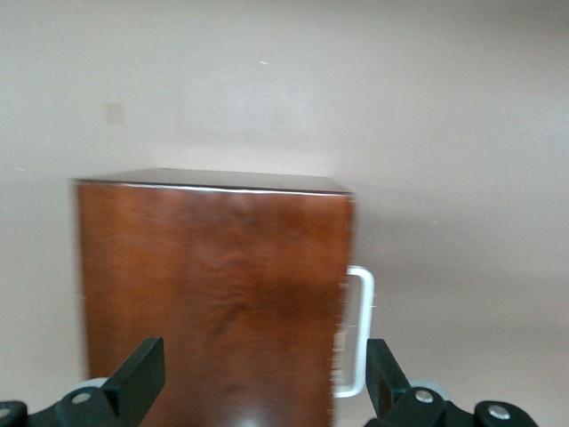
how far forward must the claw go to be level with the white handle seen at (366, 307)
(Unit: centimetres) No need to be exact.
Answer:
29
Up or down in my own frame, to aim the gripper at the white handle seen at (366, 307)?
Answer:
down
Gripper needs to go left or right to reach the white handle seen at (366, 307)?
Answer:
right
